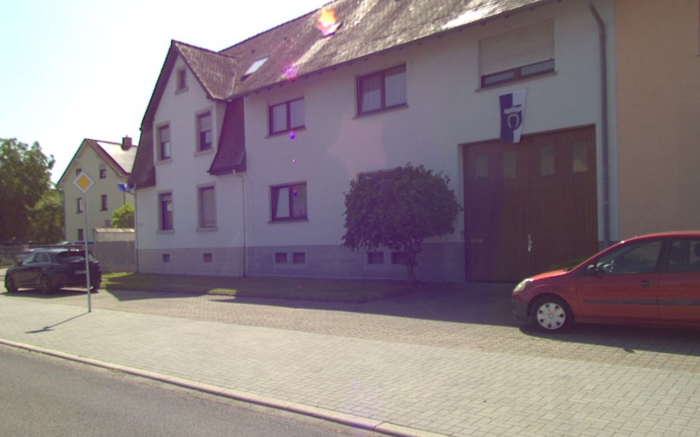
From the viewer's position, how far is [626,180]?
45.2ft

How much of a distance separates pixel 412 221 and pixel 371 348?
6014 millimetres

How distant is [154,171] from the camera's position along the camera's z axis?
27.0 meters

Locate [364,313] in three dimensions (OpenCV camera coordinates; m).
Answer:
(0.30, 1.97, 12.81)

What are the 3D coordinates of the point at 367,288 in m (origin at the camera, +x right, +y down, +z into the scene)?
(0.46, 1.96, 17.40)

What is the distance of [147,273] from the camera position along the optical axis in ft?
89.7

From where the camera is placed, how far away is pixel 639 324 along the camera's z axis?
28.2ft

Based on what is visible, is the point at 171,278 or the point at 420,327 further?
the point at 171,278

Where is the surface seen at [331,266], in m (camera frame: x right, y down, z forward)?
(-0.63, 1.54, 19.49)

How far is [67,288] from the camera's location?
59.5ft

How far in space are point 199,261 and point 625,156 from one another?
651 inches

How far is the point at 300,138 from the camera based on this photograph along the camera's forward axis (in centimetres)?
2057

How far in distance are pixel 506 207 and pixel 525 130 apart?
6.32 feet

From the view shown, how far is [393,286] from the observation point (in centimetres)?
1769

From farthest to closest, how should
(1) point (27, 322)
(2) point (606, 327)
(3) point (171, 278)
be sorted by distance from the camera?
(3) point (171, 278)
(1) point (27, 322)
(2) point (606, 327)

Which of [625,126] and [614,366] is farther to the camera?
[625,126]

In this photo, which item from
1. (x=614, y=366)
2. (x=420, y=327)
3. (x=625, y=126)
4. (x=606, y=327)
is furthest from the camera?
(x=625, y=126)

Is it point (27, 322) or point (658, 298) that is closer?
point (658, 298)

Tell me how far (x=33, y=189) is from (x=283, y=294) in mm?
55996

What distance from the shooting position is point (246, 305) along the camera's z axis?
15.3 m

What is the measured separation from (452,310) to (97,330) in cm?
733

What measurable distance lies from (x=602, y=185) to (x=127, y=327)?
10769mm

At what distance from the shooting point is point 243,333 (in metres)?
10.7
